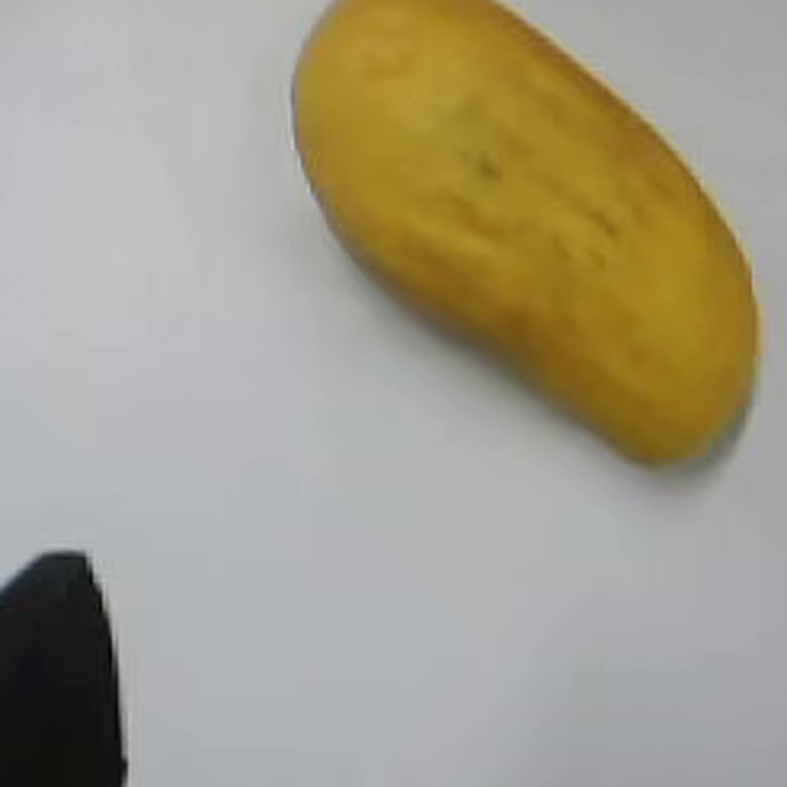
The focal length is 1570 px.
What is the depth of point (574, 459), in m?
0.342
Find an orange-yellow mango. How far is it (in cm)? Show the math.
Location: (526, 215)
Edge pixels: (307, 39), (753, 389)
Span in the image = sqrt((753 - 307)**2 + (389 - 39)**2) = 567 px
Physical span ~ 11.2 cm
Depth = focal length * physical span / span in the image = 1570 * 11.2 / 567 = 31.0 cm
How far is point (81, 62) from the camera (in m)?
0.343
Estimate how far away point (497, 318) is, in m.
0.302
